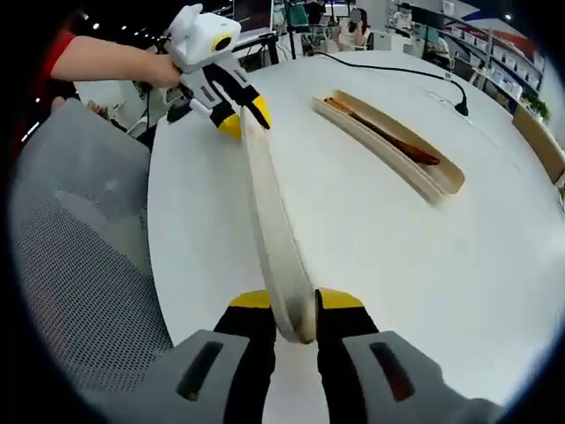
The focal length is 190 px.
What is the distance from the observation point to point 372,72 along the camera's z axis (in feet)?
1.210

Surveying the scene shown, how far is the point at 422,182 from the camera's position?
149mm

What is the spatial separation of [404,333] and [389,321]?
0.018 meters

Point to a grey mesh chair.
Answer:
[79, 247]

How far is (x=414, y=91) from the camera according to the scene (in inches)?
11.67

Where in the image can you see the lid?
(269, 212)

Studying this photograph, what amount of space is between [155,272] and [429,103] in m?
0.522

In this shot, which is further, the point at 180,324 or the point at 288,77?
the point at 288,77

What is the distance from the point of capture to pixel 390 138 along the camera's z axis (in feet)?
0.620

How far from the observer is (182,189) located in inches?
8.35

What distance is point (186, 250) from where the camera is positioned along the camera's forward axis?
0.162 m

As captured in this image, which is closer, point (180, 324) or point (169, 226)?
point (180, 324)

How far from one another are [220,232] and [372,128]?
0.691 ft

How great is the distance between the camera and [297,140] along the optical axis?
22.6 centimetres

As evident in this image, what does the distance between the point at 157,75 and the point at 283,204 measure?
23.8 cm

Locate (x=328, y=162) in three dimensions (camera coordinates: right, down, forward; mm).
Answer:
(39, -47, 196)

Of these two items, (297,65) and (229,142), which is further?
(297,65)

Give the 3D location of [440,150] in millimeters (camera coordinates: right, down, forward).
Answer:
(204, -76, 188)

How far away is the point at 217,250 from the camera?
0.518 feet
